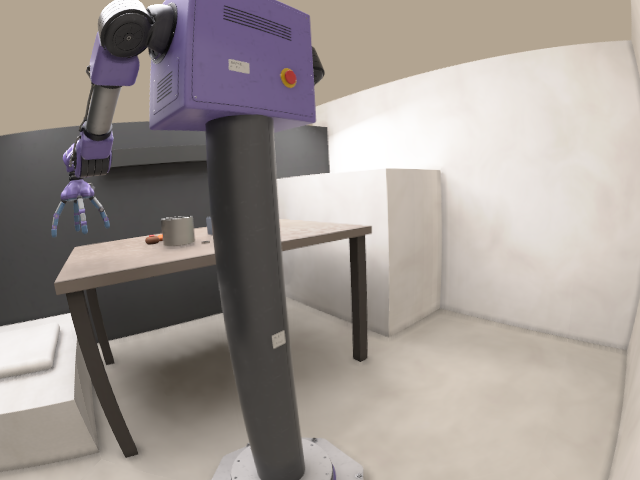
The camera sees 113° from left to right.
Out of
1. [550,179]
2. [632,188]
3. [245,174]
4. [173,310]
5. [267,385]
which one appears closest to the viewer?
[245,174]

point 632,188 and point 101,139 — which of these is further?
point 632,188

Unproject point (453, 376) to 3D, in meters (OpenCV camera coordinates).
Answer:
(0.678, 0.693, 1.451)

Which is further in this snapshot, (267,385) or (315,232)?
(315,232)

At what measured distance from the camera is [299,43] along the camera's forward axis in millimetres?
668

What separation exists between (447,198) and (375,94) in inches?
42.70

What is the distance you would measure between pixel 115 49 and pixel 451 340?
2.074 meters

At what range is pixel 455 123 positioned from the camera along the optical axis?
6.622ft

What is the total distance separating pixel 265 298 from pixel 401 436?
89.3 cm

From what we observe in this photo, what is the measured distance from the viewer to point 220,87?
1.734 ft

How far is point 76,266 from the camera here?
3.263 ft

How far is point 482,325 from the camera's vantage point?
6.456 ft

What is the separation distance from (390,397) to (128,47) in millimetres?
1570

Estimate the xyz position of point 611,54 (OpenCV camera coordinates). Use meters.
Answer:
(1.641, -1.044, 1.074)

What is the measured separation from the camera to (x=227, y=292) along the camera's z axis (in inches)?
25.84

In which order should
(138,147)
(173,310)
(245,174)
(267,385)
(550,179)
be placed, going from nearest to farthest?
1. (245,174)
2. (267,385)
3. (550,179)
4. (138,147)
5. (173,310)

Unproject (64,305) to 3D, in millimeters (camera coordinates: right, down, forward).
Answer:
(-1778, 456, 1733)

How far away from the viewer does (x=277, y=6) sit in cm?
60.4

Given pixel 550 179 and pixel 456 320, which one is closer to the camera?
pixel 550 179

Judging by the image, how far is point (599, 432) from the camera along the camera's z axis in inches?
31.08

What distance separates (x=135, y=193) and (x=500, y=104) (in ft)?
8.328

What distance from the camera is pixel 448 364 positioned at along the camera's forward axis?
1569mm

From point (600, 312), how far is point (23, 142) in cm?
380.3
